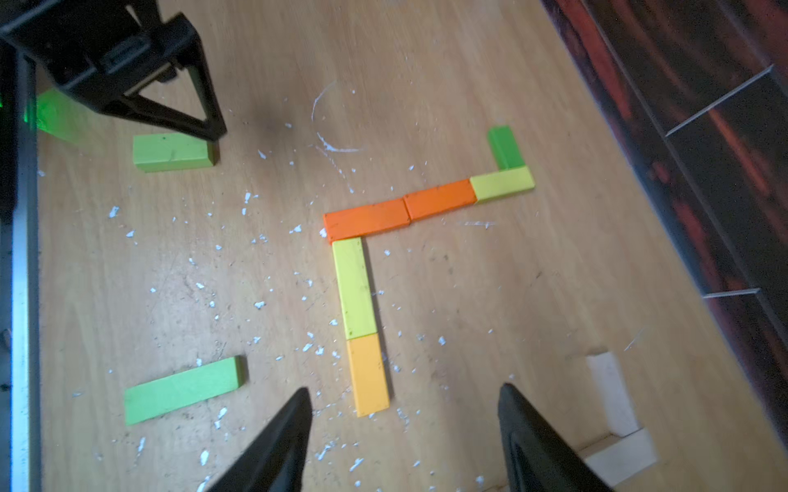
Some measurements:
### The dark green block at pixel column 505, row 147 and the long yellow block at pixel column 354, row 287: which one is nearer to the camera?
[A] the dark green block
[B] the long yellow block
[B] the long yellow block

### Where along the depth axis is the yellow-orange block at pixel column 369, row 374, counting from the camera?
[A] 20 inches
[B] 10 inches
[B] 10 inches

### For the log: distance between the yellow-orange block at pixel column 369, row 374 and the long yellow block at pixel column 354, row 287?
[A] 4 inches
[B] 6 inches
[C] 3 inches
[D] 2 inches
[C] 3 inches

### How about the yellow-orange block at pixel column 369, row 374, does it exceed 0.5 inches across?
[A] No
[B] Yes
[B] Yes

